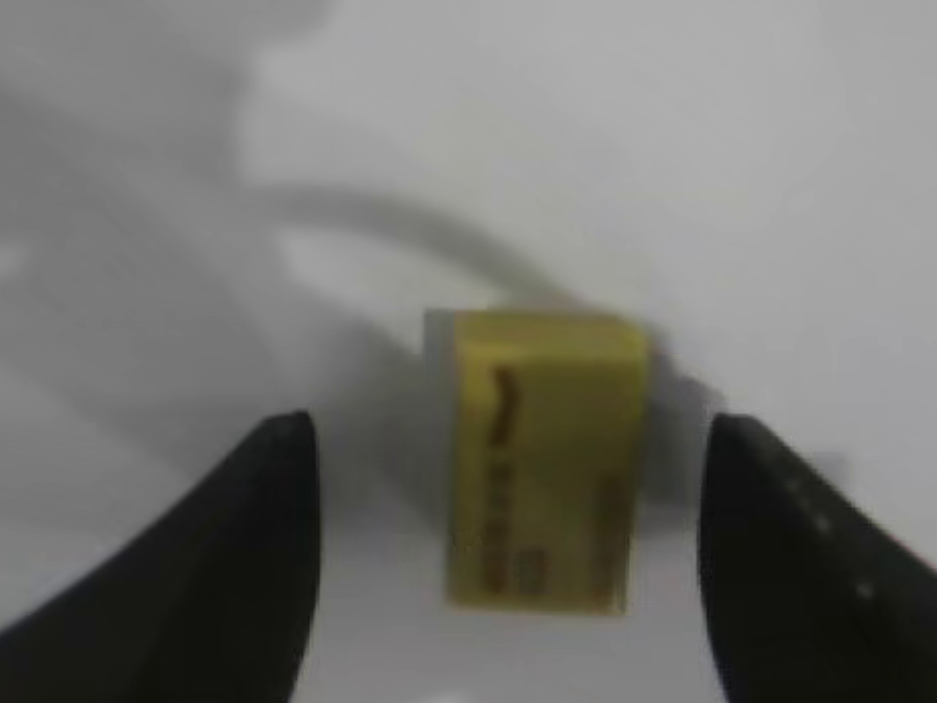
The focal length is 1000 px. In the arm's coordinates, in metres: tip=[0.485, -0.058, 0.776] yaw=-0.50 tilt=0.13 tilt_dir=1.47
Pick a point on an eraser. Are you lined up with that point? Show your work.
Eraser: pixel (542, 453)
Where the gripper would land: (510, 515)
Gap right in the image: about 0.004 m
Gap up in the image: about 0.011 m
Image right, in the arm's axes = (cos(yaw), sin(yaw)) = (cos(-0.50), sin(-0.50)) = (0.878, -0.479)
Image up, in the arm's axes = (-sin(yaw), cos(yaw)) = (0.479, 0.878)
Move = gap right * image right + gap up * image up = 0.004 * (0.878, -0.479) + 0.011 * (0.479, 0.878) = (0.009, 0.008) m
New position = tip + move = (0.485, -0.058) + (0.009, 0.008) = (0.494, -0.050) m
Distance to move = sqrt(0.009^2 + 0.008^2) = 0.012 m
Lined up (within 0.02 m)? 0.012 < 0.02, so yes
